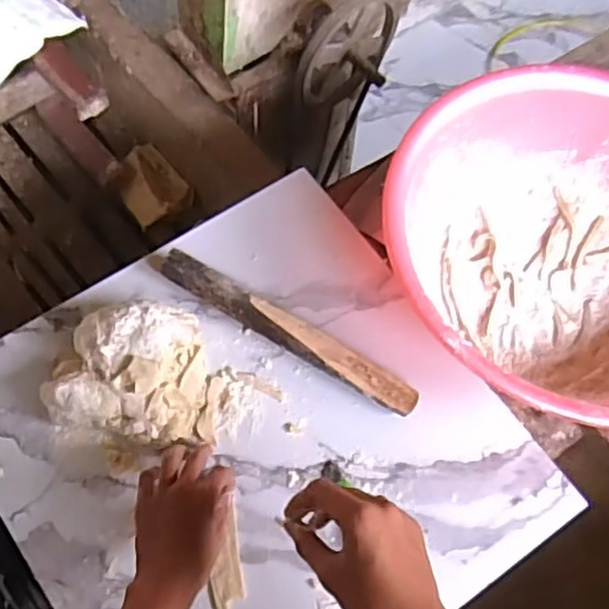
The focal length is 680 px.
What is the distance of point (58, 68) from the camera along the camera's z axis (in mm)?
1048

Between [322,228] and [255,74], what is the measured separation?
0.450 metres

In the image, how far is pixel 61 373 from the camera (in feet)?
2.204

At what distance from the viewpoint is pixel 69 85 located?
3.397 ft

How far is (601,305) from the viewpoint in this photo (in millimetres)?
821

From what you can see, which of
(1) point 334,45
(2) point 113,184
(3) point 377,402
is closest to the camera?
(3) point 377,402

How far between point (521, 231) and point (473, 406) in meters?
0.235

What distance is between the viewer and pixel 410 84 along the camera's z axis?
203.8 cm

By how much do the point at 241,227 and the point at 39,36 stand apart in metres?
0.530

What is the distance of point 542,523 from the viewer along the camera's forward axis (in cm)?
69.4

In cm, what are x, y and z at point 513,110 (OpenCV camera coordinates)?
(23.4, -21.5, 83.4)

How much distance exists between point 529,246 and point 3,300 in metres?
0.825

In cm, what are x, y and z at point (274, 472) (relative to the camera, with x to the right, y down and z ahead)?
(-3.2, 17.2, 67.6)

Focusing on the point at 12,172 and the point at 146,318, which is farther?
the point at 12,172

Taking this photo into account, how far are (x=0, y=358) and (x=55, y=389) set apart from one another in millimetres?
104

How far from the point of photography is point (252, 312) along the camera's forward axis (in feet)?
2.371

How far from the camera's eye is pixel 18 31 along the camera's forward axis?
41.46 inches

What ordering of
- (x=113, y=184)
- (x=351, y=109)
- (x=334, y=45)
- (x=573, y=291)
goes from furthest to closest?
(x=351, y=109)
(x=113, y=184)
(x=334, y=45)
(x=573, y=291)

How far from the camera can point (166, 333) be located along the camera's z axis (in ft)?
2.179

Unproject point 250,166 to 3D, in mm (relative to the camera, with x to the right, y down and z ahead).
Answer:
(-97, -230, 1205)

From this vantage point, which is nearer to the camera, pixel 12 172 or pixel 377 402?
pixel 377 402

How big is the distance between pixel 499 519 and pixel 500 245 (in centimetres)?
32.3

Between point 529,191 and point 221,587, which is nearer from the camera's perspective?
point 221,587
